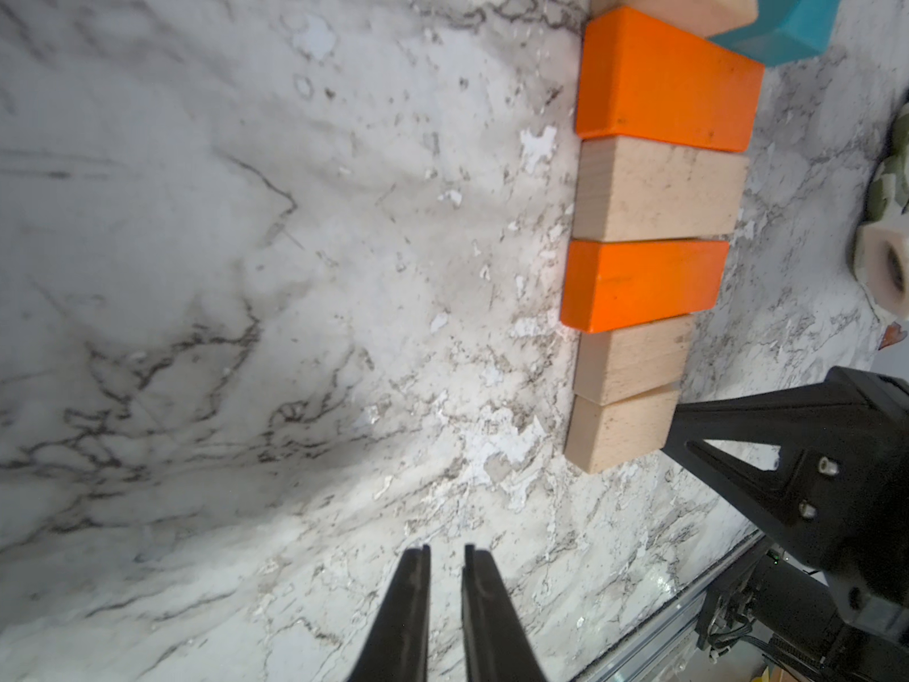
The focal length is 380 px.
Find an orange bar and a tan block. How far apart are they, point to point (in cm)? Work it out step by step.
Orange bar: pixel (633, 282), depth ≈ 13.9 cm
Tan block: pixel (655, 190), depth ≈ 13.2 cm
Difference in the image plane ≈ 2.9 cm
Depth difference = 13.9 - 13.2 = 0.7 cm
Distance = √(difference in the image plane² + depth difference²) = √(2.9² + 0.7²) = 3.0 cm
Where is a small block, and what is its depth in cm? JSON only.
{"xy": [617, 432], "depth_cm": 15.8}
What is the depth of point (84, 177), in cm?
6.7
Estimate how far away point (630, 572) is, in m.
0.245
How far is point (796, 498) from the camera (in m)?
0.163
